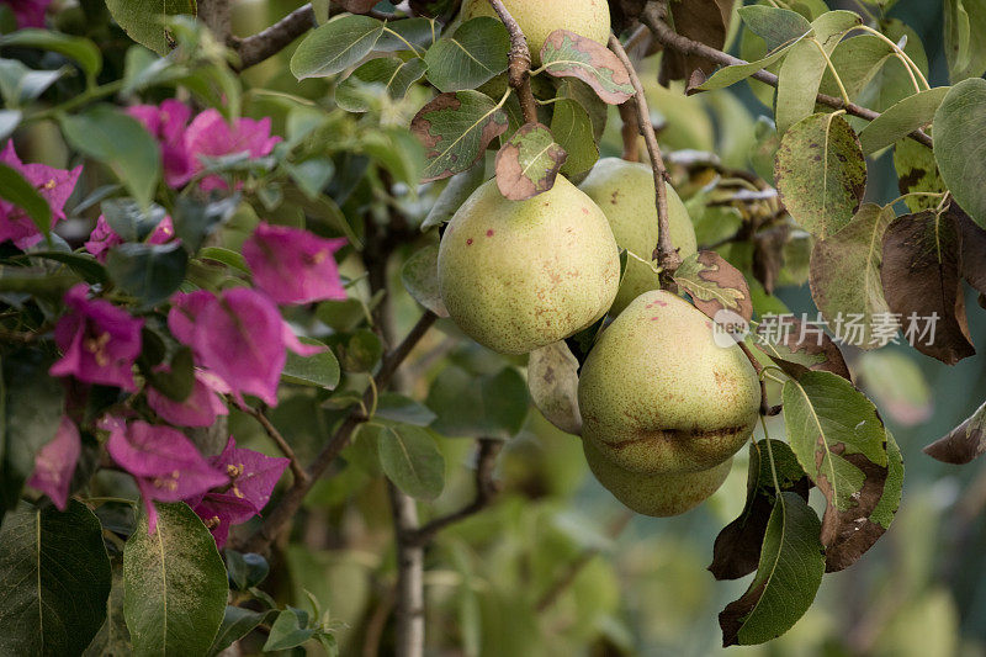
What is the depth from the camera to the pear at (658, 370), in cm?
222.2
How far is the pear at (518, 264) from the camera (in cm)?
221.7
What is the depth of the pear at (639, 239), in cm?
230.4
